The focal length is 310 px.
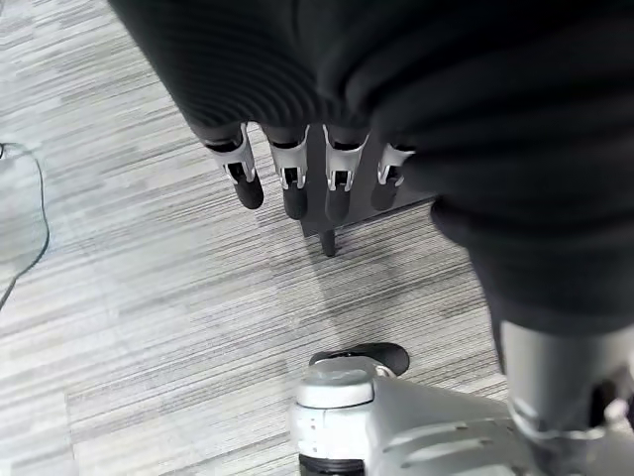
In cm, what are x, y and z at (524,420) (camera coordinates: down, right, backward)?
(4.2, 5.2, -8.1)

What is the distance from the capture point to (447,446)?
5.99 inches

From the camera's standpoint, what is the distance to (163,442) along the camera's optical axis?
0.544m

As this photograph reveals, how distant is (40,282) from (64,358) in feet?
0.532

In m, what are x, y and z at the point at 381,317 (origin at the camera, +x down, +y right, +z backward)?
(0.117, 0.110, -0.592)

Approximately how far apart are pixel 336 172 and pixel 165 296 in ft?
1.813

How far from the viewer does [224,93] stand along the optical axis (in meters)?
0.073

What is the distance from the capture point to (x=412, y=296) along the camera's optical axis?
1.976 feet

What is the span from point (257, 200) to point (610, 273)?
14.8 cm

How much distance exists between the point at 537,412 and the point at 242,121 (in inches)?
4.18

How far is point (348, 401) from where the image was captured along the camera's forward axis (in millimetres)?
257

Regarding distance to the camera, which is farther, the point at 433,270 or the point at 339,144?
the point at 433,270

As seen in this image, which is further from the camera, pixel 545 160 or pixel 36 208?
pixel 36 208

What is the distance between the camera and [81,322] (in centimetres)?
59.0

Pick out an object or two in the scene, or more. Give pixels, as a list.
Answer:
- floor (129, 297)

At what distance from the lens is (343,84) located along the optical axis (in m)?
0.062

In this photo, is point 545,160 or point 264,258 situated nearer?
point 545,160

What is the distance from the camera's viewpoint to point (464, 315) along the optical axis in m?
0.593
